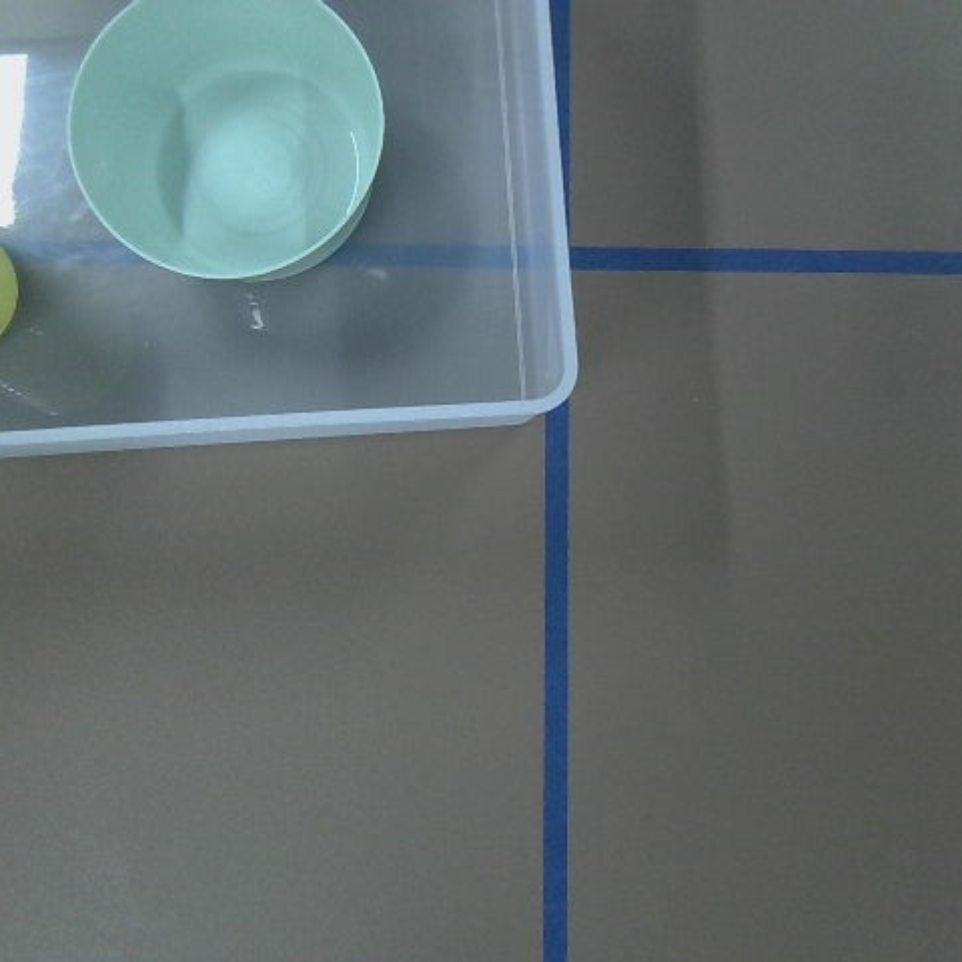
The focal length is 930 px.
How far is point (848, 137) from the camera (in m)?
0.404
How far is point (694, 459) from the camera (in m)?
0.395
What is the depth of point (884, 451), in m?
0.397
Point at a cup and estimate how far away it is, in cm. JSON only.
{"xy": [225, 139], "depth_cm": 39.3}
